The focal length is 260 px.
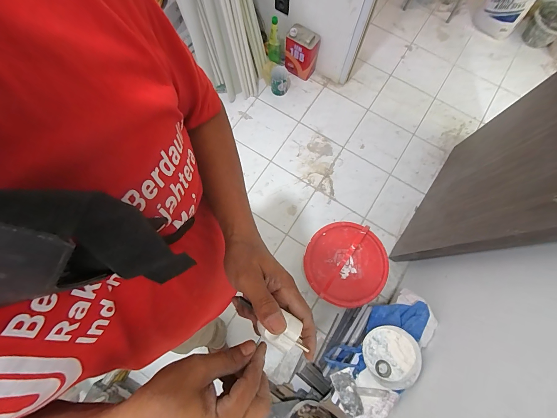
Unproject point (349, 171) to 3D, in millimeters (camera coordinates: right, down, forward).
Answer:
(404, -216, 1481)

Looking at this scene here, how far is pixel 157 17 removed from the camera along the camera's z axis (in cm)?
21.9

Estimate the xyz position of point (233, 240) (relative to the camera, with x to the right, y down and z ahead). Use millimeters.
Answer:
(-53, 36, 309)

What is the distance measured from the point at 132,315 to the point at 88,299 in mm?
59

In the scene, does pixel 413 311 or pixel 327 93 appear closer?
pixel 413 311

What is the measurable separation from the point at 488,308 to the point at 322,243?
0.543 metres

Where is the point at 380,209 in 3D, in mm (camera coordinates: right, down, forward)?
(560, -1, 1431)

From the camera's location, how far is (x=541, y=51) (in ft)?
5.690

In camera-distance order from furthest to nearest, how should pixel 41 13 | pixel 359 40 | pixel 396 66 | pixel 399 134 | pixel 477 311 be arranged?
pixel 396 66 → pixel 399 134 → pixel 359 40 → pixel 477 311 → pixel 41 13

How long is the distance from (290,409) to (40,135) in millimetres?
1242

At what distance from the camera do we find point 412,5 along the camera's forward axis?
1862 mm

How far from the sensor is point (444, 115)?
161.1 centimetres

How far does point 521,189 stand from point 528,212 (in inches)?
4.82

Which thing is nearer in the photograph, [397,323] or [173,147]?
[173,147]

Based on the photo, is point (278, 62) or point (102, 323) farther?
point (278, 62)

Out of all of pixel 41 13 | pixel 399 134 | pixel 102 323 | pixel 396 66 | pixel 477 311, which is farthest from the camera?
pixel 396 66

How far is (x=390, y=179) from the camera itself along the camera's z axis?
1478 millimetres

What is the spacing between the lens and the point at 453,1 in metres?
1.808

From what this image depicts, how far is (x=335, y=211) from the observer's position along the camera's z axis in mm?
1427

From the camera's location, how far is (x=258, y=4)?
153.0 centimetres

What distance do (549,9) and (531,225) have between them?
222.0 centimetres

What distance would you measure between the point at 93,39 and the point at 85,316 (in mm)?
196

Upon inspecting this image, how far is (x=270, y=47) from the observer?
5.162ft
